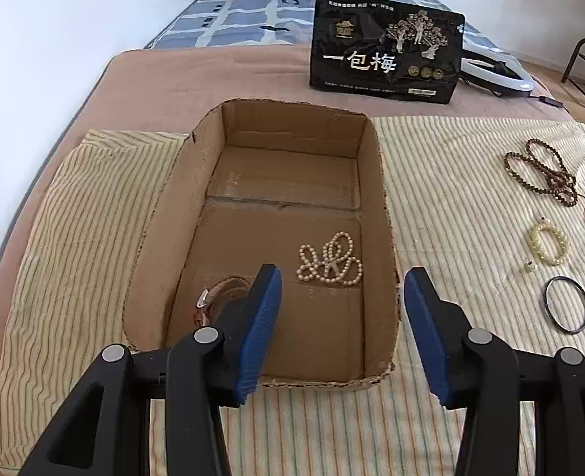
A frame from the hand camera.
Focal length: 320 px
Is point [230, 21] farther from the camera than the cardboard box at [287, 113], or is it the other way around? point [230, 21]
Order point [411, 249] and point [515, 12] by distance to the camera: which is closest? point [411, 249]
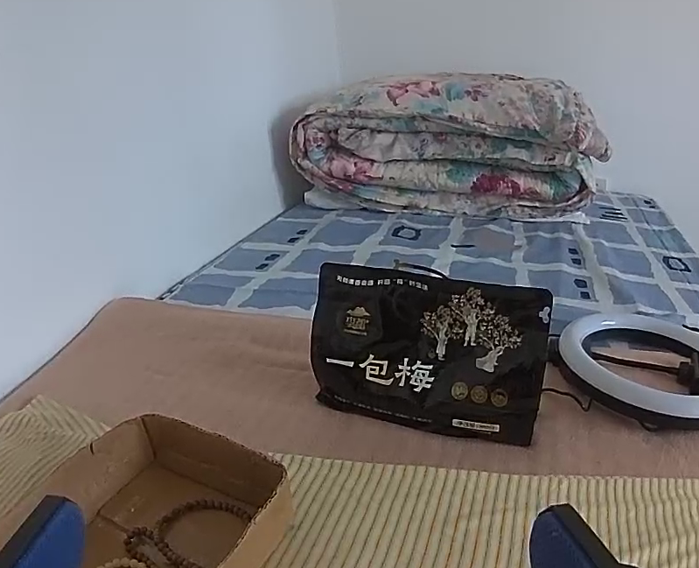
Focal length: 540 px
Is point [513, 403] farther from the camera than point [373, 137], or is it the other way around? point [373, 137]
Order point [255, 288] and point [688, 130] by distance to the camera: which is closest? point [255, 288]
